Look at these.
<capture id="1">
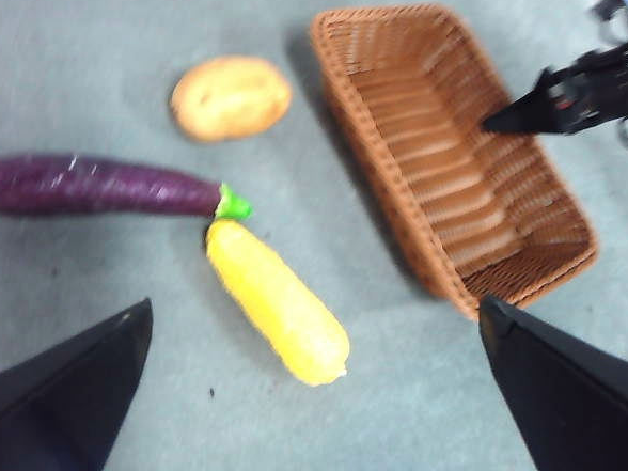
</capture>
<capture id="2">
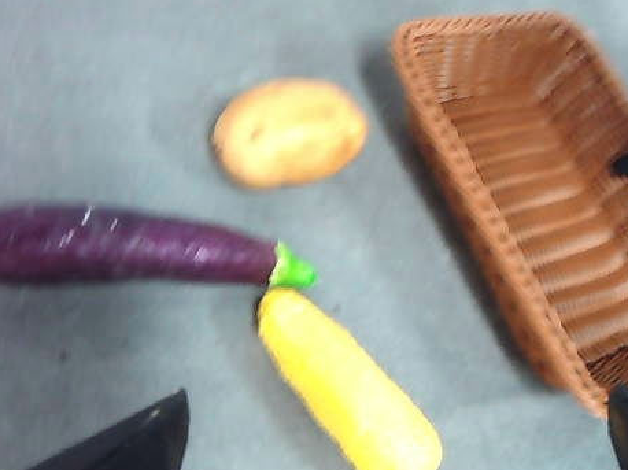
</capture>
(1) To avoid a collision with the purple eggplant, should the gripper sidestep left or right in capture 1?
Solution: right
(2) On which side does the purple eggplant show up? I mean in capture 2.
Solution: left
